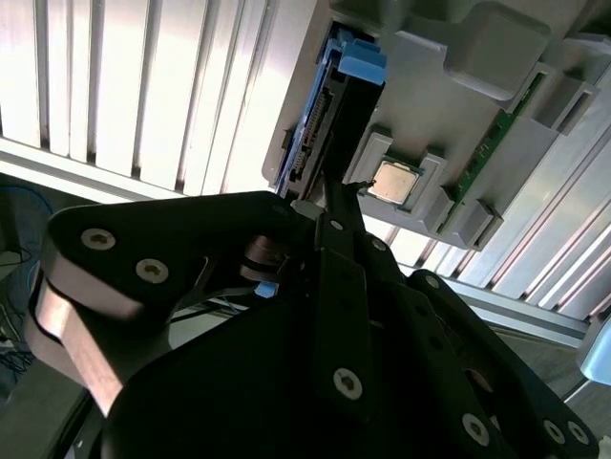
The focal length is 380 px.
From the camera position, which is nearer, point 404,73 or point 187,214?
point 187,214

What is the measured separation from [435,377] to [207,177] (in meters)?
0.292

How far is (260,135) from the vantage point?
31.0cm

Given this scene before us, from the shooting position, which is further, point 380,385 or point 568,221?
point 568,221

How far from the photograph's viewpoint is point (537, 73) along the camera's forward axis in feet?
0.811

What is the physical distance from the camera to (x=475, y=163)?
29.1 cm

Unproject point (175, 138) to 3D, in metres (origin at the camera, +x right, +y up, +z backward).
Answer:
(-0.108, 0.075, -0.316)

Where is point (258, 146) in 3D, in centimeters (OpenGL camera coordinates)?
(-3.8, 6.7, -31.5)

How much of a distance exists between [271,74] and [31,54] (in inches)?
7.26

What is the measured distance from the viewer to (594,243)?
0.344 m

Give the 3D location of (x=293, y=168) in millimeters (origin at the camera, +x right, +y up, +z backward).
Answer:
(-5, 25, -161)

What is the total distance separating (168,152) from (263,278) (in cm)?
24.7

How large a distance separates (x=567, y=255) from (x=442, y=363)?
351mm

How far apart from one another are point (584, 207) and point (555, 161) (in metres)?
0.059

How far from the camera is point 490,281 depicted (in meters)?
0.378

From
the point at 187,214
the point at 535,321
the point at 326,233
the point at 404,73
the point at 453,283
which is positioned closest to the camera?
the point at 187,214

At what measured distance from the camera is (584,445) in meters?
0.080

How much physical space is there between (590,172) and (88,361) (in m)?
0.373

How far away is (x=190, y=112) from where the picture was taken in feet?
0.996

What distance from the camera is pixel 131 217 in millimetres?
85

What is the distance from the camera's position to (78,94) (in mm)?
300

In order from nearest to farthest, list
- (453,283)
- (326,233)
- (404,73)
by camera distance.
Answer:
(326,233), (404,73), (453,283)

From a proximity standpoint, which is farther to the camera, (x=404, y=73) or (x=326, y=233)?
(x=404, y=73)
